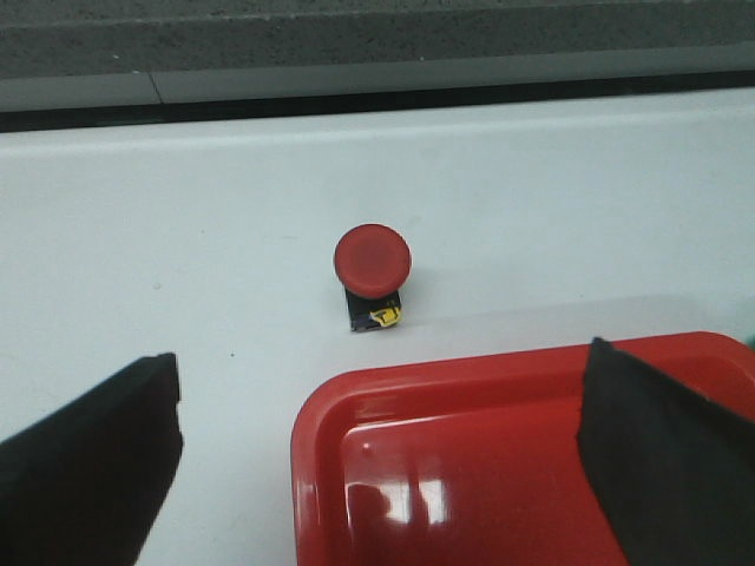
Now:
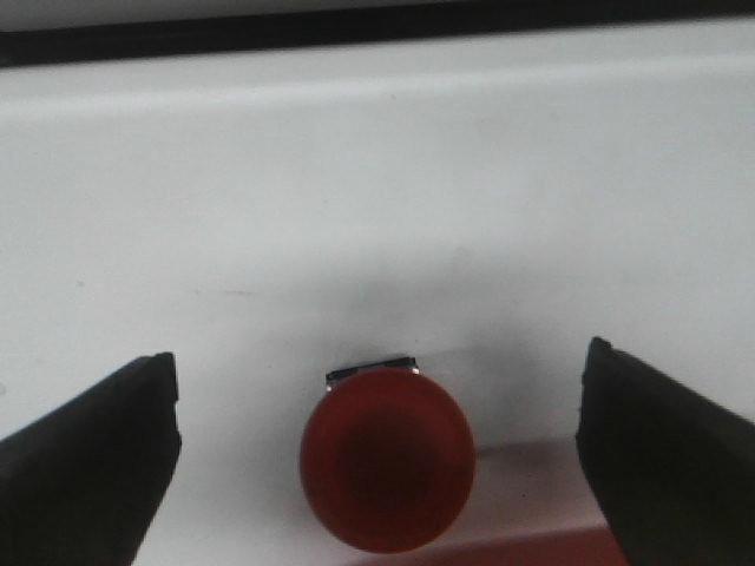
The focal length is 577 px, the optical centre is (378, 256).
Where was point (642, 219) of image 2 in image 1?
[515, 201]
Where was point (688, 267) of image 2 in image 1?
[541, 225]
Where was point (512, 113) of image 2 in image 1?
[442, 147]
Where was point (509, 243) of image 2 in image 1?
[441, 213]
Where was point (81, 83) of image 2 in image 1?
[203, 131]
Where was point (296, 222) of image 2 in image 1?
[321, 201]
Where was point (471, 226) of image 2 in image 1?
[419, 204]
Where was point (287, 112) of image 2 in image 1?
[316, 146]
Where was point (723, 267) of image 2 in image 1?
[561, 225]
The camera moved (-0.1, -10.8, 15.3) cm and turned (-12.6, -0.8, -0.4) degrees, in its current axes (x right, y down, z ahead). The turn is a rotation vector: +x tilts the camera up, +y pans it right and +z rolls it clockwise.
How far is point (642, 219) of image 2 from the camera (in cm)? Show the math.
Match in image 1: (515, 201)
Lens distortion: small
With the camera's turn undone = (515, 201) rotated by (12.6, 0.8, 0.4) degrees = (531, 69)
Parallax in y = 69 - 219 = -150 px
Pixels from centre = 69 - 256 = -187 px
Depth = (focal length * move down - pixels from centre * move ahead) / parallax = (577 * (-10.8) - (-187) * 15.3) / (-150) = (-6231.6 - (-2861.1)) / (-150) = -3370.5 / (-150) = 22.5 cm
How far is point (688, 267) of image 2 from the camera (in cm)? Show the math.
Match in image 1: (541, 225)
Lens distortion: small
With the camera's turn undone = (541, 225) rotated by (12.6, 0.8, 0.4) degrees = (557, 95)
Parallax in y = 95 - 267 = -172 px
Pixels from centre = 95 - 256 = -161 px
Depth = (focal length * move down - pixels from centre * move ahead) / parallax = (577 * (-10.8) - (-161) * 15.3) / (-172) = (-6231.6 - (-2463.3)) / (-172) = -3768.3 / (-172) = 21.9 cm
